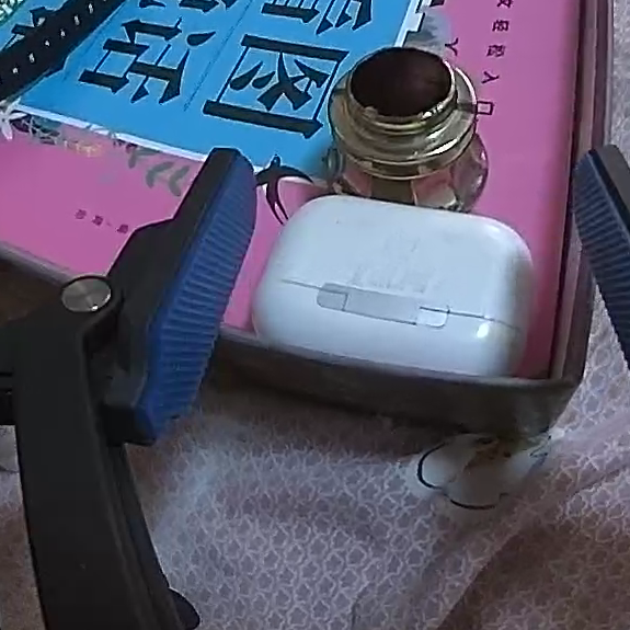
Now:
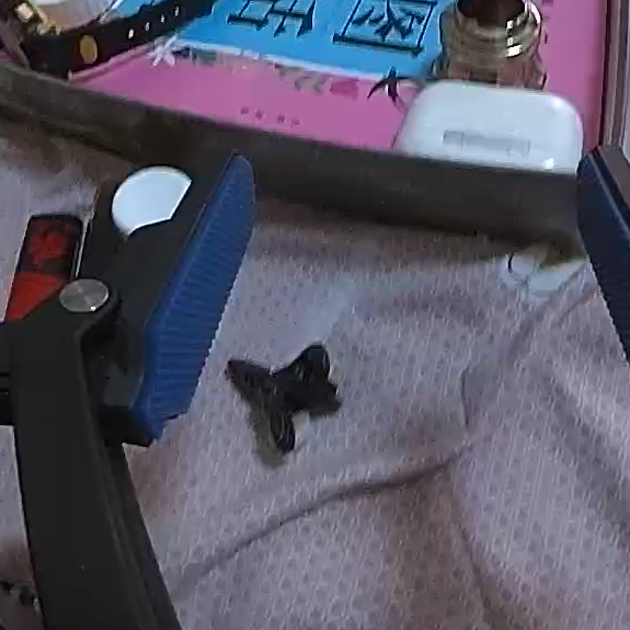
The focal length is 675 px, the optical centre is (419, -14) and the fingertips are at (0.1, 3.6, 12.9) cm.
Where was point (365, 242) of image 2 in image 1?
[222, 415]
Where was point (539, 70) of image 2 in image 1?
[477, 163]
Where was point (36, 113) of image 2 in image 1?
out of view
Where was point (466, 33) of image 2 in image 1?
[364, 126]
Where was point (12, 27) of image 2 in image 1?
out of view
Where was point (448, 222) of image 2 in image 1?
[334, 400]
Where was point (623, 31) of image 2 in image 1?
[600, 93]
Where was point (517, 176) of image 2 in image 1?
[414, 381]
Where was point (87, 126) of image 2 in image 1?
out of view
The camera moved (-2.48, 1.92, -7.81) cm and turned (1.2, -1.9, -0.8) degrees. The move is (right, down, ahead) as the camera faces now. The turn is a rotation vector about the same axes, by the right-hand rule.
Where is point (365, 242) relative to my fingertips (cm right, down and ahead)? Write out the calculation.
In image 1: (222, 415)
Lens distortion: too large to triangulate
Depth by eye ≈ 20.8 cm
Right of the camera ≈ -1.8 cm
Down from the camera ≈ 8.3 cm
Offset = (right, down, depth) − fingertips = (-1.8, 8.3, 20.8) − (0.1, 3.6, 12.9) = (-1.9, 4.7, 7.9) cm
Would closing now pinch that exact spot? no
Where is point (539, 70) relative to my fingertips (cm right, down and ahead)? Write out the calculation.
In image 1: (477, 163)
Lens distortion: small
Without the rotation = (477, 163) rotated by (-1.2, 1.9, 0.8) degrees = (497, 180)
Shift in y = 180 − 70 = 110 px
Pixels from centre = 180 − (-14) = 194 px
Depth = (focal length × move down − pixels from centre × move ahead) / shift = (675 × 1.92 − 194 × (-7.81)) / 110 = (1296 − (-1515.14)) / 110 = 2811.14 / 110 = 25.6 cm
Right of the camera = (x − centre x) × depth / focal length = (539 − 419) × 25.6 / 675 = 4.6 cm
Down from the camera = (y − centre y) × depth / focal length = (70 − (-14)) × 25.6 / 675 = 3.2 cm
Offset = (right, down, depth) − fingertips = (4.6, 3.2, 25.6) − (0.1, 3.6, 12.9) = (4.5, -0.4, 12.7) cm
Would closing now pinch that exact spot? no
